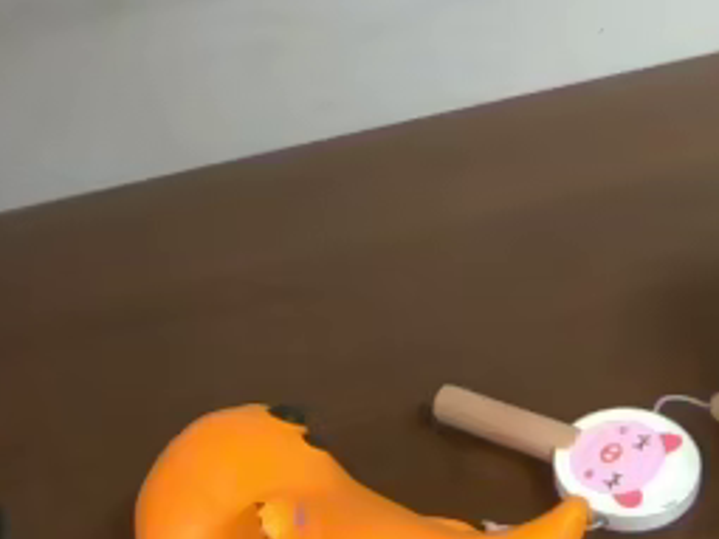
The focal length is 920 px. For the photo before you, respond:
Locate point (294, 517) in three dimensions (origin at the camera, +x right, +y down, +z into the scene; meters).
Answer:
(-0.016, 0.064, 0.244)

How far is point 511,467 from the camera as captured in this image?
338 millimetres

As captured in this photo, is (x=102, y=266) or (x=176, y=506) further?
(x=102, y=266)

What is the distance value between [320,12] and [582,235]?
241mm

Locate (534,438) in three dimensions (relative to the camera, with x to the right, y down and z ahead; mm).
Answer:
(64, 61, 330)

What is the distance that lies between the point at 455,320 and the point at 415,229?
92 millimetres

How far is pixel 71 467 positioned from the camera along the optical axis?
40.7 cm

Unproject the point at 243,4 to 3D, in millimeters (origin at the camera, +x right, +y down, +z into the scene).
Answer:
(-71, -168, 584)

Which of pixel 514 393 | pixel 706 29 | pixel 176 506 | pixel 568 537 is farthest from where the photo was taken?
pixel 706 29

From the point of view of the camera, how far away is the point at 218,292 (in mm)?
498

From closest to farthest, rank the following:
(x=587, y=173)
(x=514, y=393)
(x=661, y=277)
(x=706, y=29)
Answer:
1. (x=514, y=393)
2. (x=661, y=277)
3. (x=587, y=173)
4. (x=706, y=29)

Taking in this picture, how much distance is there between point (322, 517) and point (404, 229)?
263mm

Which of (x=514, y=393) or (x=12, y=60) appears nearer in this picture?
(x=514, y=393)

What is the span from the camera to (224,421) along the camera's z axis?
0.987 ft

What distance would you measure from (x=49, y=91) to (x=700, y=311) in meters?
0.438

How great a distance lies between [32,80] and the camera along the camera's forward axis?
2.006 feet

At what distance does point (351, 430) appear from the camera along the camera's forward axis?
1.240ft

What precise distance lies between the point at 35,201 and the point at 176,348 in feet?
0.822

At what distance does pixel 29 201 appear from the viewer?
0.656 metres

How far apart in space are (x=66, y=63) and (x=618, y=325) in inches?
15.78

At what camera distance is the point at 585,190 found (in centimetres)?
49.1

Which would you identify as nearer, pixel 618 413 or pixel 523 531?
pixel 523 531

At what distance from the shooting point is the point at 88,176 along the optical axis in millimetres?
645
